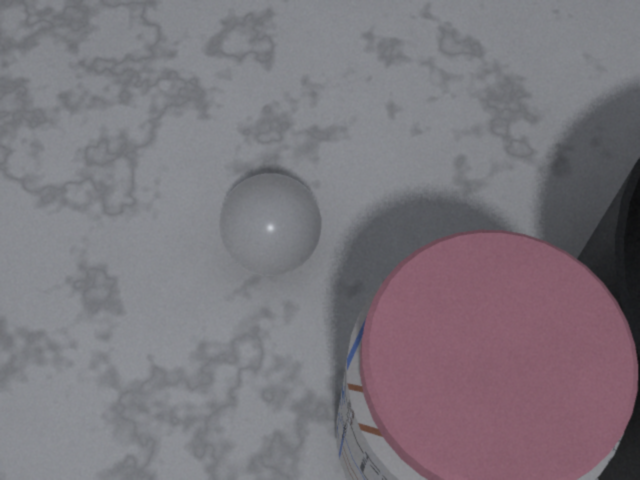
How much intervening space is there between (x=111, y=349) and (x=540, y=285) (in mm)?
188

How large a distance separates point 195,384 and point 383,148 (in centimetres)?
13.8

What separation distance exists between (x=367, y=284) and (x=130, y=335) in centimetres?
10.3

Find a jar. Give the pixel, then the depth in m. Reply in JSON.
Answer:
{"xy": [486, 366], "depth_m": 0.270}

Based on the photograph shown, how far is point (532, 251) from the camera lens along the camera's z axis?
286mm

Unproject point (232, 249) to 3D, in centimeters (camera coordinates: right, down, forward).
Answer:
(-3.5, 0.4, 37.5)

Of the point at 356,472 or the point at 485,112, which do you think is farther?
the point at 485,112

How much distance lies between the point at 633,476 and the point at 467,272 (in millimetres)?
115

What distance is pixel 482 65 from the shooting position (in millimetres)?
448

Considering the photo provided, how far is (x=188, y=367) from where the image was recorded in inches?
15.06

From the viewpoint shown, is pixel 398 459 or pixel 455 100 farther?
pixel 455 100

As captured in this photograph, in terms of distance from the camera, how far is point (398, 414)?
0.26m

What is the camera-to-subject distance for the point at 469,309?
0.910 feet

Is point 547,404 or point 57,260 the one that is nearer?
point 547,404

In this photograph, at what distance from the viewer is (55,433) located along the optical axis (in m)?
0.37

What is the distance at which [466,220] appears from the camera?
41.4 cm

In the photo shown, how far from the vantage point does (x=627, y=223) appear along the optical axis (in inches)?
16.15

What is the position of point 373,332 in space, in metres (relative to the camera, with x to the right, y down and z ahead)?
(0.016, 0.027, 0.274)
